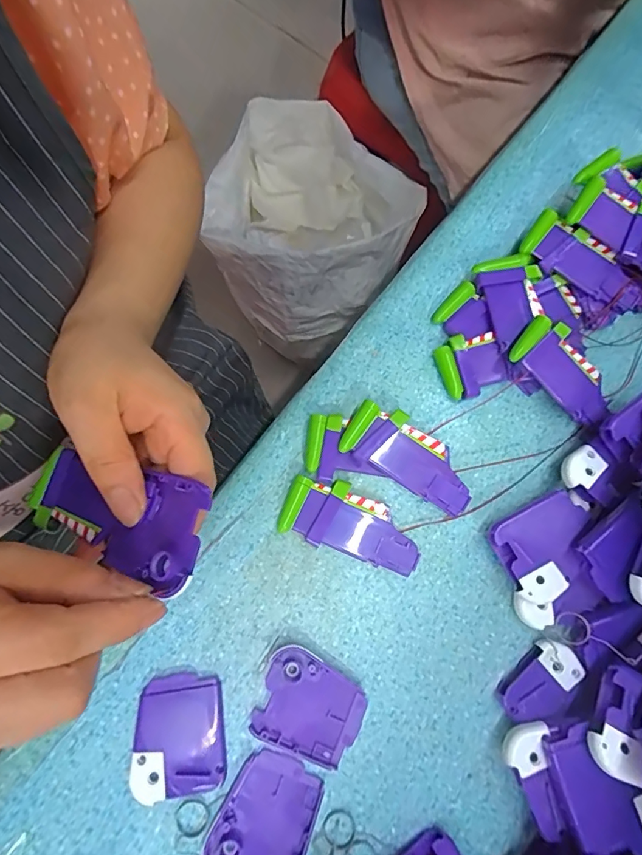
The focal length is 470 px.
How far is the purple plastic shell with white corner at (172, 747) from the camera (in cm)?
26.8
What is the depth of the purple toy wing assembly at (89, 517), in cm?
23.9
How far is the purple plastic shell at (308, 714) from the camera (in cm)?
27.4
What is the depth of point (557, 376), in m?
0.313
